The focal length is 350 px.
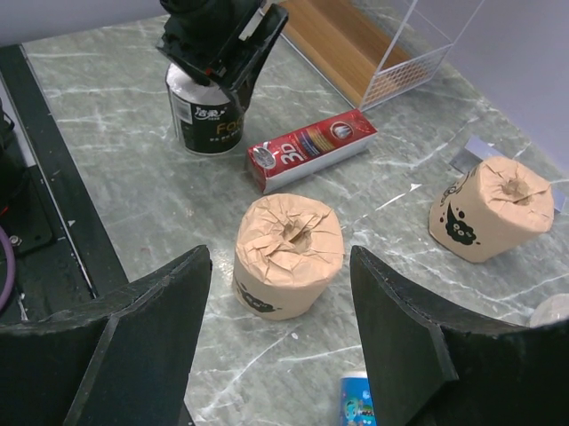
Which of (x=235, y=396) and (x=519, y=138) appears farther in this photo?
(x=519, y=138)

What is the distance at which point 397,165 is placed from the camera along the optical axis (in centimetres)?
55.4

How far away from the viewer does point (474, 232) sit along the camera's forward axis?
1.440ft

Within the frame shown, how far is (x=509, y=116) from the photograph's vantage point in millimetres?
660

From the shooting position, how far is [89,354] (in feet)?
0.203

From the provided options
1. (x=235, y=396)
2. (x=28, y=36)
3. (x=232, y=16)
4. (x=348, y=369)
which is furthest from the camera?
(x=28, y=36)

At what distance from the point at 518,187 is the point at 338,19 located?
48.0cm

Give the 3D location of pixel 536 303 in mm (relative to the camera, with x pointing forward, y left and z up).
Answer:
(481, -342, -129)

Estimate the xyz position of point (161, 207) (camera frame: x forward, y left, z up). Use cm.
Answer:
(45.0, 16.7, 0.5)

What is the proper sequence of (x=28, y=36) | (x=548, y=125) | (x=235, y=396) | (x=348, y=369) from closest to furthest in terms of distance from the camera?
(x=235, y=396)
(x=348, y=369)
(x=28, y=36)
(x=548, y=125)

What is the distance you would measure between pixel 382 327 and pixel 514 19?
709 millimetres

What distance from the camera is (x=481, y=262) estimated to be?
496 millimetres

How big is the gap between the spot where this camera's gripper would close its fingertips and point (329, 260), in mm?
190

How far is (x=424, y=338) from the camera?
0.208 ft

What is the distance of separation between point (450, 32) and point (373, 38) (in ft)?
0.512

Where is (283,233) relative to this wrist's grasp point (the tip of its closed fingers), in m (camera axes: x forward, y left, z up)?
(0.187, 0.002, -0.003)

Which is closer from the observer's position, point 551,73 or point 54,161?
point 54,161

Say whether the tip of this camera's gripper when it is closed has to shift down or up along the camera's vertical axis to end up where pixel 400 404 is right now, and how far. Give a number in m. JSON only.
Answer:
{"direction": "down", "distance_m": 0.026}

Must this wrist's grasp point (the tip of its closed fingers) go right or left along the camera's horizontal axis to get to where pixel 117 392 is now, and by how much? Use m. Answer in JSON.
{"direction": "left", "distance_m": 0.031}

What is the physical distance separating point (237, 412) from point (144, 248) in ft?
0.697

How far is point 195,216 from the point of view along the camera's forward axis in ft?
1.481

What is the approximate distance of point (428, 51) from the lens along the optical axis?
28.08 inches

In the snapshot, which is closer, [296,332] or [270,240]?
[270,240]

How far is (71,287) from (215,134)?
248 mm

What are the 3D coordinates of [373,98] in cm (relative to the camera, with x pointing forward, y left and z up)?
(59.3, -14.1, 19.1)

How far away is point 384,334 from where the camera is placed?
9.1 centimetres

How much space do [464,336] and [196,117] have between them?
42.5 cm
